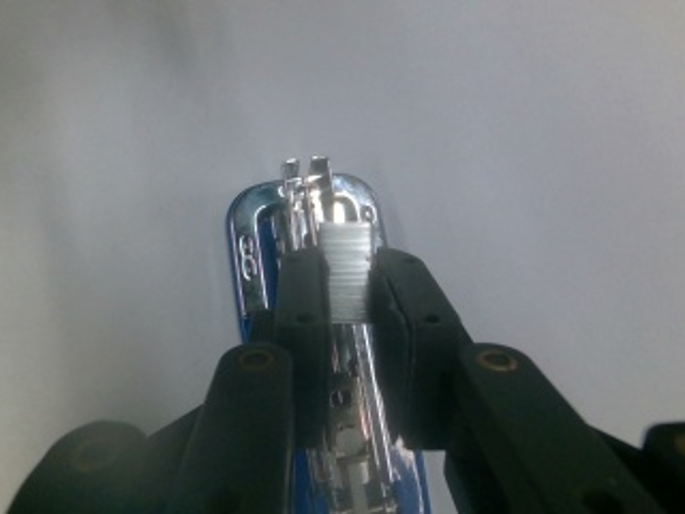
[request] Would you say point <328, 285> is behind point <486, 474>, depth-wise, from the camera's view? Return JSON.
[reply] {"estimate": true}
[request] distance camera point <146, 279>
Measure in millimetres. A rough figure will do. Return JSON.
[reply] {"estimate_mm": 167}
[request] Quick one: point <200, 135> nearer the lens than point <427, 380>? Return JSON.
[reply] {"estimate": false}
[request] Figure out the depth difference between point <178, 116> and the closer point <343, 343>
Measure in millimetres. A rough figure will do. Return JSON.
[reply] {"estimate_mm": 56}
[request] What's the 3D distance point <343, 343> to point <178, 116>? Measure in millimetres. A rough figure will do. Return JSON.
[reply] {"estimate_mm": 118}
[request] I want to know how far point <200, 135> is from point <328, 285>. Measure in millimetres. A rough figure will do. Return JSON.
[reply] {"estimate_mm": 120}
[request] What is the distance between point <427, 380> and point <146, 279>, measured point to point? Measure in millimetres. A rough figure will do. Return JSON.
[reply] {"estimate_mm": 126}
